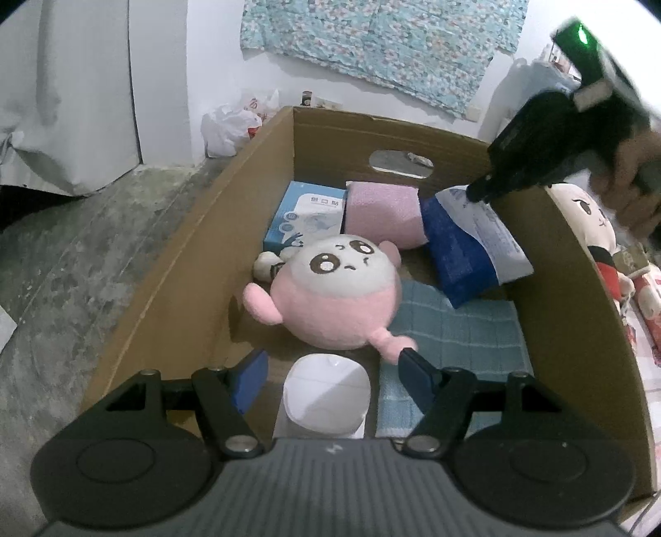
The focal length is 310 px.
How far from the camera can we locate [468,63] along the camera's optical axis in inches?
44.16

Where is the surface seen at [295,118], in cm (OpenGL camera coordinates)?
(-4.5, 19.6, -33.5)

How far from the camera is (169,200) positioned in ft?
3.264

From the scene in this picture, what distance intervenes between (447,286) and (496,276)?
47mm

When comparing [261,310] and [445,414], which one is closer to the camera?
[445,414]

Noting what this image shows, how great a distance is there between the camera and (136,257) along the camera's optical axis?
793 millimetres

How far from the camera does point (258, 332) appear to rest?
0.233 m

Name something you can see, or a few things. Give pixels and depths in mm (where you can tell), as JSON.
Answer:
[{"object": "pink round plush", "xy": [331, 298], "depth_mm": 196}, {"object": "pink foam block", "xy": [382, 211], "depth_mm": 322}, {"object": "open cardboard box", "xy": [174, 264]}, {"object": "light blue packet", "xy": [306, 215], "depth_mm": 314}, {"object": "white bottle", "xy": [326, 397]}, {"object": "teal cloth", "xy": [459, 331], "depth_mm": 248}]

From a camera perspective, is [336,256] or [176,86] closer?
[336,256]

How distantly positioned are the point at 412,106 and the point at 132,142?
1410mm

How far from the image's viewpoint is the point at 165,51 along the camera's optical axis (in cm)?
91.5

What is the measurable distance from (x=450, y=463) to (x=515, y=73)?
1.754 m

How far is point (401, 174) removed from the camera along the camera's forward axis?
355mm

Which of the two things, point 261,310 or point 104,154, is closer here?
point 261,310

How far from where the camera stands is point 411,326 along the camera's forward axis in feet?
0.807

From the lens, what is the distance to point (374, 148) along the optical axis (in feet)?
1.128

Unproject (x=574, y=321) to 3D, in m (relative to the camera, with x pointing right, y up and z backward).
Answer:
(0.187, -0.031, -0.184)
